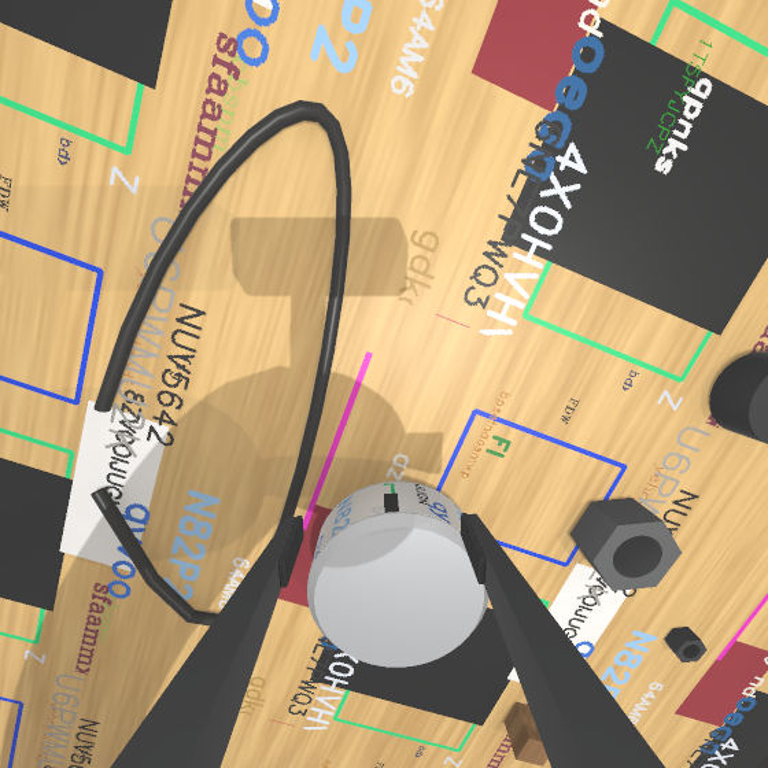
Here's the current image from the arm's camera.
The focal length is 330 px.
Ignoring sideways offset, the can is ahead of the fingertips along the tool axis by 0.009 meters.
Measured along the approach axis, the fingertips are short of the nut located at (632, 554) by 0.037 meters.
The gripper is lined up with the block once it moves 0.085 meters to the right and 0.166 meters down.
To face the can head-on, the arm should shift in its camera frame down.
